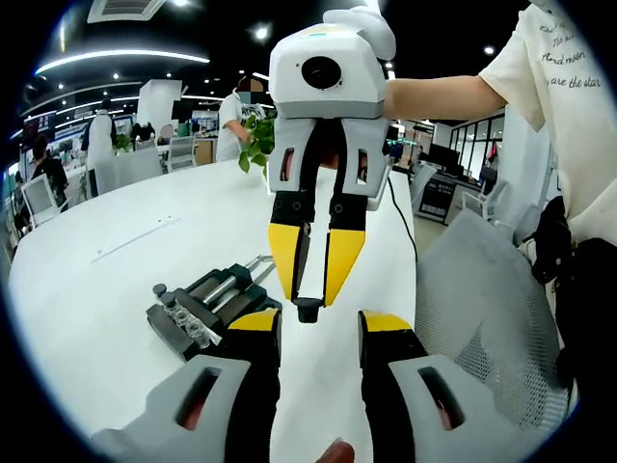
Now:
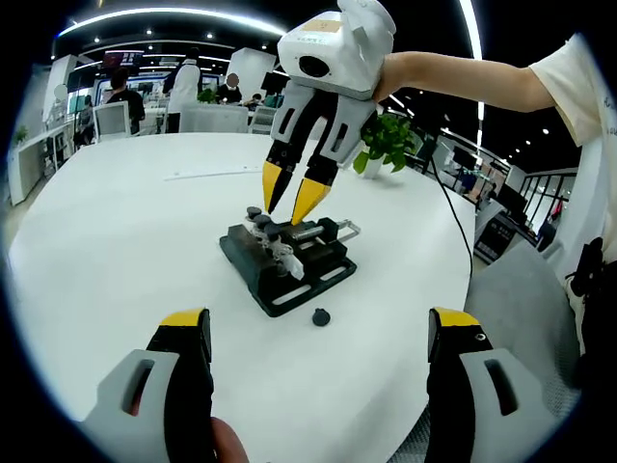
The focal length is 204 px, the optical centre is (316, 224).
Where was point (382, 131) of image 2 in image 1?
hidden
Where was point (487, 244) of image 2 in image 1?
[430, 204]
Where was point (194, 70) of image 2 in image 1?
[105, 120]
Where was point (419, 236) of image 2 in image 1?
hidden
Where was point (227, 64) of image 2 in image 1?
[136, 101]
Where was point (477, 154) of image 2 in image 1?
[398, 123]
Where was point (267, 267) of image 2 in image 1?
[188, 346]
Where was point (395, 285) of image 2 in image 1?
[330, 308]
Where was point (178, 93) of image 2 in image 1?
[94, 147]
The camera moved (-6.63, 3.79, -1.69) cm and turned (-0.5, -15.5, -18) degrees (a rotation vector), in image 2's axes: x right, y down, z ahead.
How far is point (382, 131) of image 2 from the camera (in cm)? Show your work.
Match in image 1: hidden, so can't triangulate
Estimated depth ≈ 65.3 cm
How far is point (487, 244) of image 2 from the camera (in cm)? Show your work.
Match in image 1: (430, 204)
Lens distortion: too large to triangulate
Estimated depth ≈ 196.8 cm
